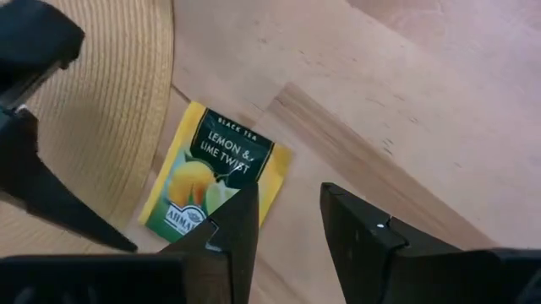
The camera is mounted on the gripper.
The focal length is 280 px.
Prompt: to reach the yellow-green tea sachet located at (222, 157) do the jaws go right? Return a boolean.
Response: false

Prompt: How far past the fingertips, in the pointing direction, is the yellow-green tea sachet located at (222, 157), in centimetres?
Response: 3.7 centimetres

